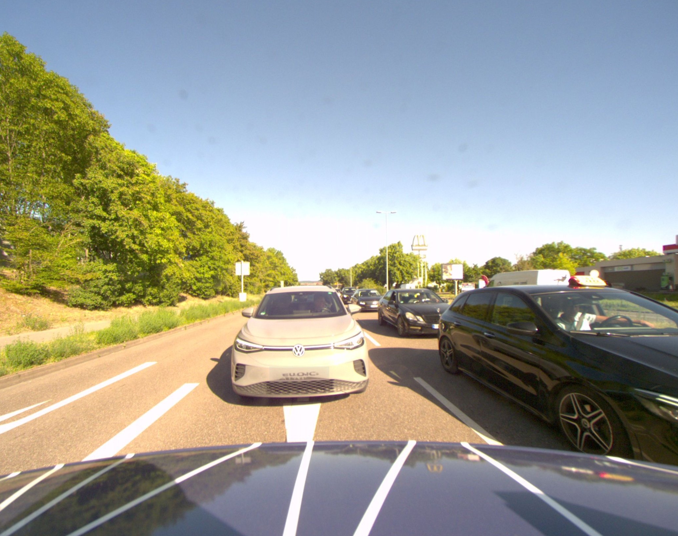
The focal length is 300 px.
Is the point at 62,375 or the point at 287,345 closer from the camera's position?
the point at 287,345

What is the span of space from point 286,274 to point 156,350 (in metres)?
71.0

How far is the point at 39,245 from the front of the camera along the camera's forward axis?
1323 cm

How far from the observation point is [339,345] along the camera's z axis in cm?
378

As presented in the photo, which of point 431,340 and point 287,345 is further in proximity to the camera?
point 431,340

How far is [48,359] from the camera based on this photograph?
5.76 meters

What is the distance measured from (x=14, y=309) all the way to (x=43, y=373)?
8.43 m

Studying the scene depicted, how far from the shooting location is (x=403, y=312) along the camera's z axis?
935 centimetres

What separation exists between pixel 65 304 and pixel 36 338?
517 centimetres

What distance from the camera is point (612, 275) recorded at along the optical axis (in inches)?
1802

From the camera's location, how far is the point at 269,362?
11.4ft

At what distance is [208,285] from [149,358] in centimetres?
2206

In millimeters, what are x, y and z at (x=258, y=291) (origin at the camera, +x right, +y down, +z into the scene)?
(-15975, 4477, 56972)

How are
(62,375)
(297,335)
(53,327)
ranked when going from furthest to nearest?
(53,327) → (62,375) → (297,335)

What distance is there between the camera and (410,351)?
777 cm

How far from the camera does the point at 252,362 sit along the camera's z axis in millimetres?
3592

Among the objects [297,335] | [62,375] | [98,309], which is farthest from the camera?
[98,309]

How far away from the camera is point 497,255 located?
6865cm

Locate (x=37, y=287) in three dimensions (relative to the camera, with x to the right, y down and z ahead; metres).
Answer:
(-13.30, 0.80, 11.95)

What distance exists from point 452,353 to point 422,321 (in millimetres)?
3555

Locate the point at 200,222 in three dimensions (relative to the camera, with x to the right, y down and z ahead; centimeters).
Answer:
(-1316, -427, 2754)

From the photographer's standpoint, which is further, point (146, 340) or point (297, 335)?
point (146, 340)

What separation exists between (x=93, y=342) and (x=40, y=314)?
5.86 m
